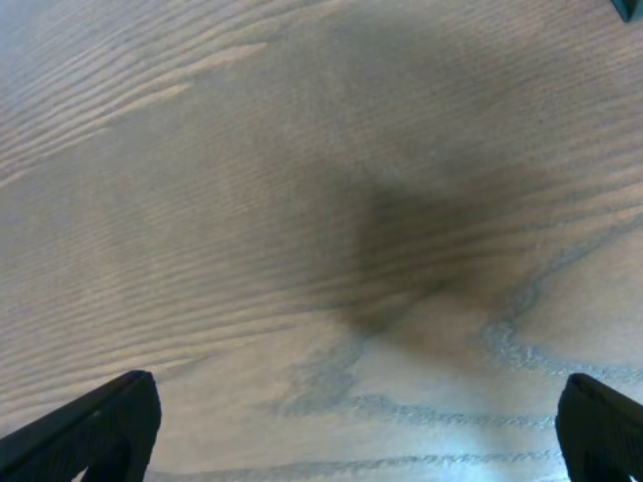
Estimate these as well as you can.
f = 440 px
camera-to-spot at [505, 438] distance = 19.4cm
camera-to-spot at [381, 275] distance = 22.9cm
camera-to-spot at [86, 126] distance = 33.7cm
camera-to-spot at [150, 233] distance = 29.5cm
